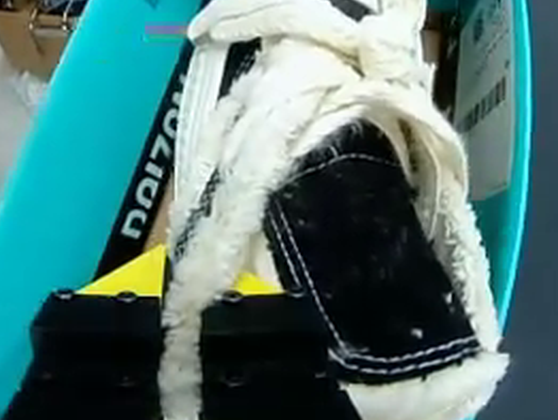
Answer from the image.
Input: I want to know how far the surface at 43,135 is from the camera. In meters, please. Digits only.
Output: 0.199
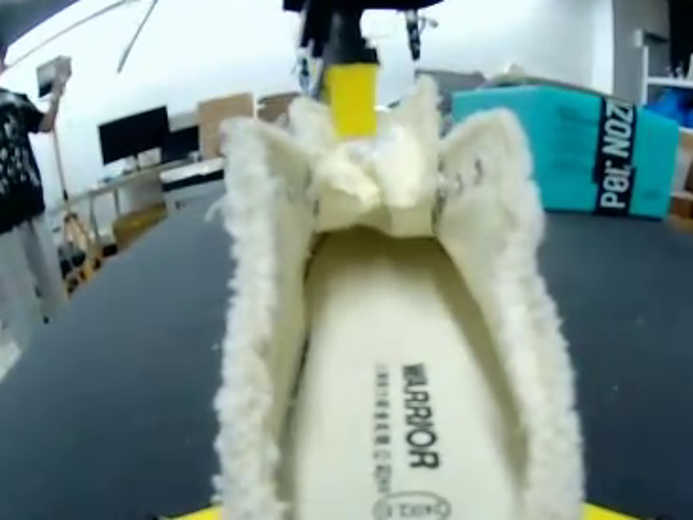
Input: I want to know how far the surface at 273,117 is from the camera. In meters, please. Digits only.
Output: 1.793
